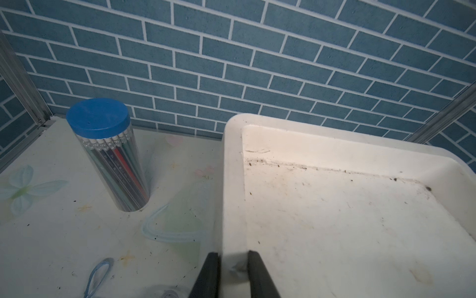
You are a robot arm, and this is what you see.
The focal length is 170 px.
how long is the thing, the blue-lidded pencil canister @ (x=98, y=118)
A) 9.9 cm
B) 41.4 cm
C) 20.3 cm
C)
